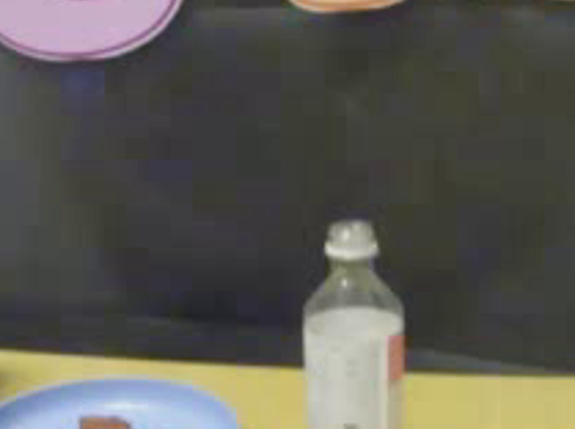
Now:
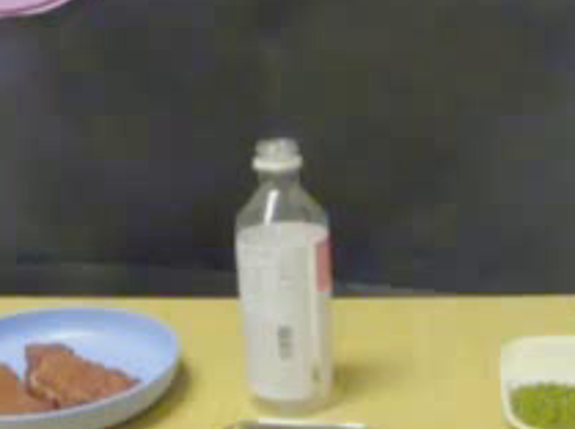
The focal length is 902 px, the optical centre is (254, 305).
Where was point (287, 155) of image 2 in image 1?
[361, 240]
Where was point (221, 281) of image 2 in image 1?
[290, 359]
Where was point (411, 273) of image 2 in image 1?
[494, 344]
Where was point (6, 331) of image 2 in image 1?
[62, 400]
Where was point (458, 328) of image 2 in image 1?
[537, 415]
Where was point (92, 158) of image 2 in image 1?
[161, 212]
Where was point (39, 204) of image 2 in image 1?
[106, 258]
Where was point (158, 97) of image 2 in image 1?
[231, 151]
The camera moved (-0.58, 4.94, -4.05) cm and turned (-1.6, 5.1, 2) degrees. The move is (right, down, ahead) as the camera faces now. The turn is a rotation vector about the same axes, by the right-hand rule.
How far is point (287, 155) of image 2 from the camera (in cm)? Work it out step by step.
Same point in image 1: (361, 240)
Lens distortion: too large to triangulate
Depth ≈ 57.3 cm
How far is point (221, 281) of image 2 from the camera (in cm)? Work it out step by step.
Same point in image 1: (290, 359)
Lens distortion: too large to triangulate
Depth ≈ 93.5 cm
